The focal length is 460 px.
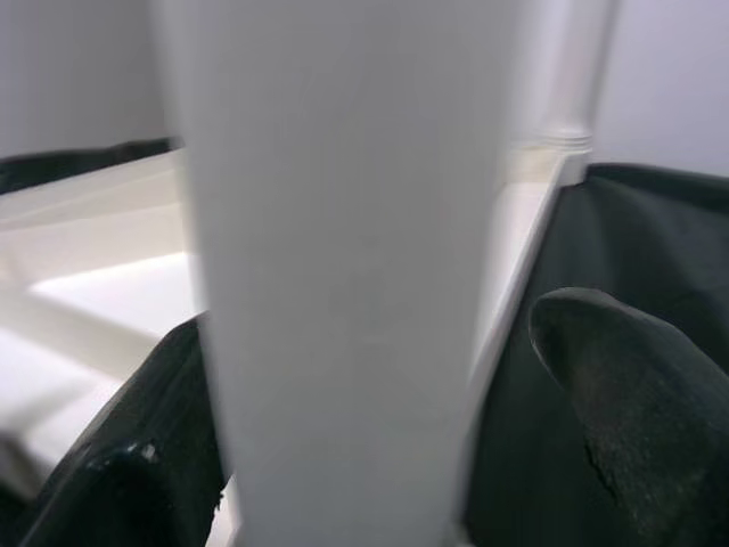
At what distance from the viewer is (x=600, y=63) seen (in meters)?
0.451

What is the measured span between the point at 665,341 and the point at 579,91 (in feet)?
1.563

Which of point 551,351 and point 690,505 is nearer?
point 690,505

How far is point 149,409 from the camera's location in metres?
0.060

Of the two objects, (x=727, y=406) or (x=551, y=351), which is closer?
(x=727, y=406)

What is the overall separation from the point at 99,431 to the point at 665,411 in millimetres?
76

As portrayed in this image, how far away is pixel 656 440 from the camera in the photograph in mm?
62

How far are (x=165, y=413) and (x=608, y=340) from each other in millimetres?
68

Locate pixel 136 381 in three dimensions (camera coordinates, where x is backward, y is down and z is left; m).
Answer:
(-0.069, 0.017, 0.035)

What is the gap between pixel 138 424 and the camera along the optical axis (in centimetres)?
5.9

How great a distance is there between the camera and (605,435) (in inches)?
2.86

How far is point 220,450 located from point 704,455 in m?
0.065

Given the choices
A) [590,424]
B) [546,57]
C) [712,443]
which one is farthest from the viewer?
[546,57]

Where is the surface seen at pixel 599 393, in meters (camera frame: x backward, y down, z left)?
(-0.075, 0.021, -0.038)

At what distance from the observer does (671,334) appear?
70 millimetres

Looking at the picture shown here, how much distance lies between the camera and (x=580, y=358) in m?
0.082

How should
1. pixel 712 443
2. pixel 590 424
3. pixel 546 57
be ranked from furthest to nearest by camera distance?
pixel 546 57, pixel 590 424, pixel 712 443

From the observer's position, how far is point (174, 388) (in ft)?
0.209

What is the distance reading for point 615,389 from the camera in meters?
0.071

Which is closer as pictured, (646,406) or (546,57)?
(646,406)

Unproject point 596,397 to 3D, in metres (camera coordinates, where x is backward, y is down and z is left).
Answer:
(-0.076, 0.021, -0.039)

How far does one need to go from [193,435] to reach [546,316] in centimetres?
7.1
